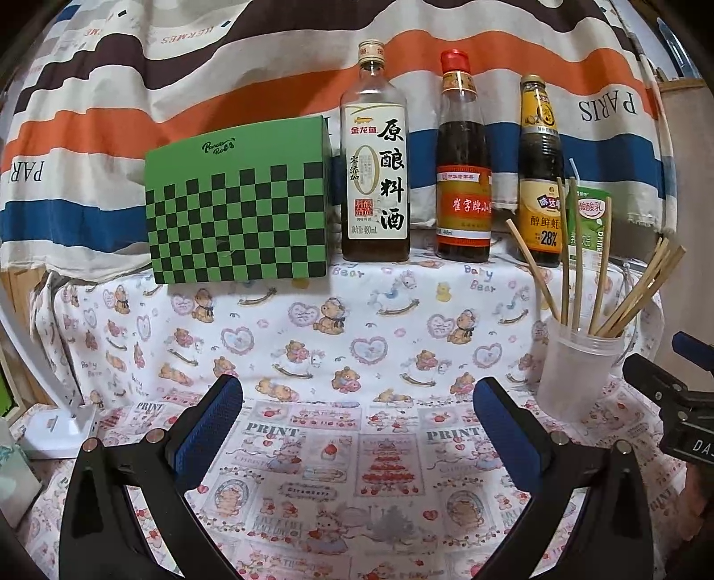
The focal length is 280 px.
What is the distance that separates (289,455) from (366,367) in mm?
118

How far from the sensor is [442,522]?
0.137m

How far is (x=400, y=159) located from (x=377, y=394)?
0.802 feet

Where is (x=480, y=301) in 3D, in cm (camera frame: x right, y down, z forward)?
(12.5, 0.3, 25.5)

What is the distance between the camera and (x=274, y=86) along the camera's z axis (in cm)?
24.9

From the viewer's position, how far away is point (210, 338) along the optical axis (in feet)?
0.847

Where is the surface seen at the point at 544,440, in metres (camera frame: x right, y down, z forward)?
(0.057, 0.043, 0.060)

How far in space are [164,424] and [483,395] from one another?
0.302 metres

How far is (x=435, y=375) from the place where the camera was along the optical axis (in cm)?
28.0

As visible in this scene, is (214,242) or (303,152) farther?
(214,242)

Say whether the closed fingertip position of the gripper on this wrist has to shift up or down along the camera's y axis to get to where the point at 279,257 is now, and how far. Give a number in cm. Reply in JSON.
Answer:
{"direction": "up", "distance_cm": 6.8}

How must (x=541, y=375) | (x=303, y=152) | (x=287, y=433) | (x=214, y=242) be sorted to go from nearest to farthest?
1. (x=303, y=152)
2. (x=214, y=242)
3. (x=287, y=433)
4. (x=541, y=375)

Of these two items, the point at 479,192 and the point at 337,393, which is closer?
the point at 479,192

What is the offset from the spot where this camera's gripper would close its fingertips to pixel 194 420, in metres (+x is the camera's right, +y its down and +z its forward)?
(-0.053, 0.006, -0.058)

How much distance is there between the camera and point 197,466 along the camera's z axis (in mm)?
64

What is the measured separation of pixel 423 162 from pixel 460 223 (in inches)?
3.19

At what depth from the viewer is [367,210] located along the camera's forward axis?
0.256 metres

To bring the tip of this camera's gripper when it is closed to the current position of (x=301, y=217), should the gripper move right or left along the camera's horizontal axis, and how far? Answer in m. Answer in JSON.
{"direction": "left", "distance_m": 0.042}

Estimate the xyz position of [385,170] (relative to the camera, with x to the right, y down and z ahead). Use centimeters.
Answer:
(2.9, -12.3, 24.2)

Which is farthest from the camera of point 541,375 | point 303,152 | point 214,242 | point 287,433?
point 541,375

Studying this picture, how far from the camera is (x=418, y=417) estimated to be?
0.256m

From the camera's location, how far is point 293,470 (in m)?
0.190

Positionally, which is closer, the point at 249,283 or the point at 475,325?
the point at 249,283

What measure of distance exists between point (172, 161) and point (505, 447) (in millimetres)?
296

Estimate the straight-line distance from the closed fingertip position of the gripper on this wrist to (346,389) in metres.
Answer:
0.164

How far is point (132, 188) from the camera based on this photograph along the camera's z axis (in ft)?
0.776

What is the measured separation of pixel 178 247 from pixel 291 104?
23.3 centimetres
